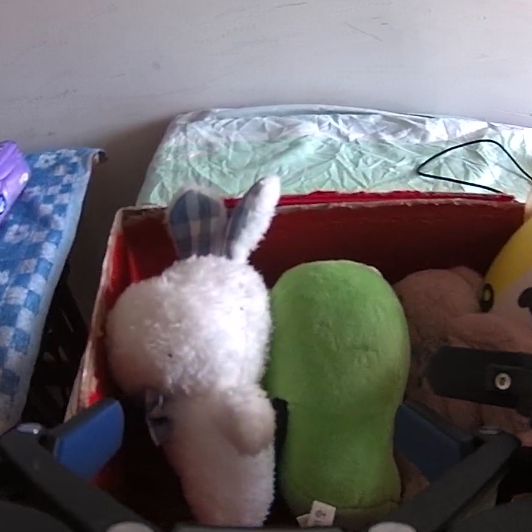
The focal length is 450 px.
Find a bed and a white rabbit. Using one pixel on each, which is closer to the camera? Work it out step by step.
Bed: pixel (340, 154), depth ~ 52.1 cm
White rabbit: pixel (200, 340), depth ~ 15.9 cm
Comparison: 15.9 < 52.1
Closer: white rabbit
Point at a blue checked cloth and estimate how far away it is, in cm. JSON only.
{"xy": [23, 268], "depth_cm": 39.9}
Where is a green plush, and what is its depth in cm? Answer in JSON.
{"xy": [340, 363], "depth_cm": 18.1}
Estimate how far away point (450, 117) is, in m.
0.599
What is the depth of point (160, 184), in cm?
46.8
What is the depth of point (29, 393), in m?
0.339
